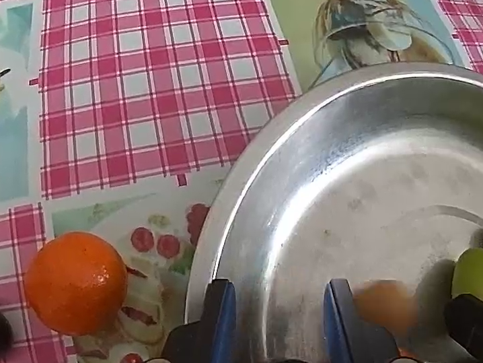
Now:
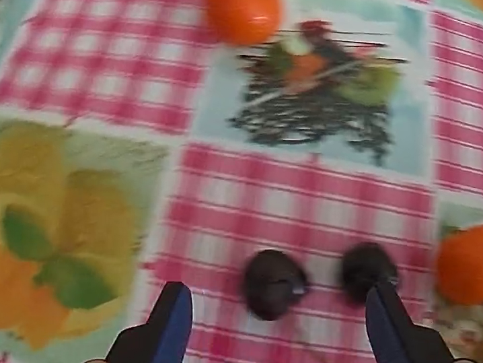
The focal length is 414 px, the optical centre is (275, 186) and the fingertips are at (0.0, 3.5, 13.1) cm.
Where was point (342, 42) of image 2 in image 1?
out of view
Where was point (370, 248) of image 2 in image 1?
out of view
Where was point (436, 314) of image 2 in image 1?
[79, 347]
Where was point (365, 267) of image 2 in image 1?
out of view
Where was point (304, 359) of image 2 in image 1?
out of view
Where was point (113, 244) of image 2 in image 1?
out of view
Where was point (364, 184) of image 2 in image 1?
out of view
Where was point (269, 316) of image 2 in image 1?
out of view
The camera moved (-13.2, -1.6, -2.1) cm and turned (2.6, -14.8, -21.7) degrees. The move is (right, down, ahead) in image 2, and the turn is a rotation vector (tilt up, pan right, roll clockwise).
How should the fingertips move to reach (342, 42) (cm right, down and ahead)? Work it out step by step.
In image 1: out of view, so can't triangulate
Estimated depth ≈ 22.0 cm
Right of the camera ≈ 3.7 cm
Down from the camera ≈ -8.1 cm
Offset = (right, down, depth) − fingertips = (3.7, -8.1, 22.0) − (0.0, 3.5, 13.1) = (3.7, -11.6, 8.9) cm
Between the fingers? no
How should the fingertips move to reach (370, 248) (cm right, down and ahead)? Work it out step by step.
In image 1: out of view, so can't triangulate
Estimated depth ≈ 16.3 cm
Right of the camera = (x − centre x) × depth ÷ focal length = (370 − 275) × 16.3 ÷ 414 = 3.7 cm
Down from the camera = (y − centre y) × depth ÷ focal length = (248 − 186) × 16.3 ÷ 414 = 2.4 cm
Offset = (right, down, depth) − fingertips = (3.7, 2.4, 16.3) − (0.0, 3.5, 13.1) = (3.7, -1.1, 3.2) cm
Between the fingers? no
